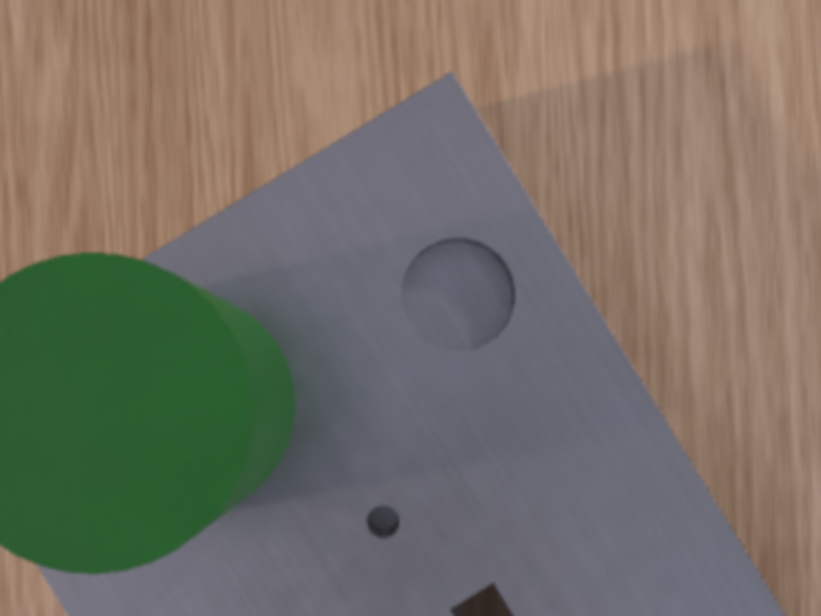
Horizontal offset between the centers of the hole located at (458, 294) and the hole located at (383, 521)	5.6 centimetres
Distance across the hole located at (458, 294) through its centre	2.7 centimetres
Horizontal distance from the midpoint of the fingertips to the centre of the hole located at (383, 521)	1.6 centimetres
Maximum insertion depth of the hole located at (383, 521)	1.5 centimetres
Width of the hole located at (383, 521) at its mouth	0.8 centimetres
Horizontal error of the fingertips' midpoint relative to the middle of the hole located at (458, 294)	6.9 centimetres
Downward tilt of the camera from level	85 deg
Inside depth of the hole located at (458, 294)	0.7 centimetres
